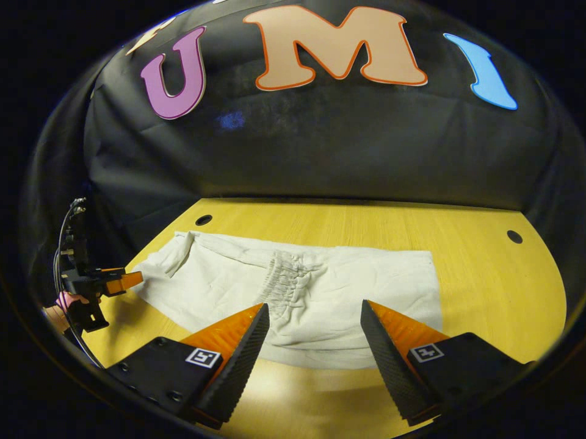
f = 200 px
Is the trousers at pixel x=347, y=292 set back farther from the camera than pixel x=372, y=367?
yes

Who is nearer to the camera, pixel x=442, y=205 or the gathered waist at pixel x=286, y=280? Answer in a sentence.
Of pixel x=442, y=205 and the gathered waist at pixel x=286, y=280, the lower depth value goes to the gathered waist at pixel x=286, y=280.

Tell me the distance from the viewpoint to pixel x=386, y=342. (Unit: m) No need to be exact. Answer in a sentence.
The camera is separated from pixel x=386, y=342 by 0.08 m.

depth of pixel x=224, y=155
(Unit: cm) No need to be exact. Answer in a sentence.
Measured from the camera, pixel x=224, y=155 is 52 cm away.

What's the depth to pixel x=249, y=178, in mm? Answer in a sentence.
The estimated depth of pixel x=249, y=178 from the camera is 558 mm.

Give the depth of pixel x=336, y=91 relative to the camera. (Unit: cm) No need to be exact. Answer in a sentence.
From the lens, pixel x=336, y=91 is about 32 cm away.

